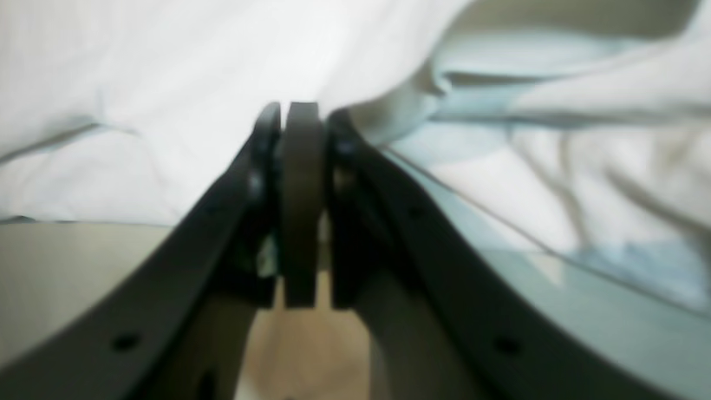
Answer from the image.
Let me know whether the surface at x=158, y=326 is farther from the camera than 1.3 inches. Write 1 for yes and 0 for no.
1
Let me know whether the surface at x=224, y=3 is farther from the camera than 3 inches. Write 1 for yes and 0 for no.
1
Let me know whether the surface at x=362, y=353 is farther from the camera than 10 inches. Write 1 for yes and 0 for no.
0
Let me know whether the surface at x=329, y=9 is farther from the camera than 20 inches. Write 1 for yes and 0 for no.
0
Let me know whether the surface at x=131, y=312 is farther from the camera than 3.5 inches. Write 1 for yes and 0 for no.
0
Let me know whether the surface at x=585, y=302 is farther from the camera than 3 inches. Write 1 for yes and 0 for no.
1
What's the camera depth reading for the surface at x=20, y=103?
Around 10.5 inches.
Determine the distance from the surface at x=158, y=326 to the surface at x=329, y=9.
Around 5.1 inches.
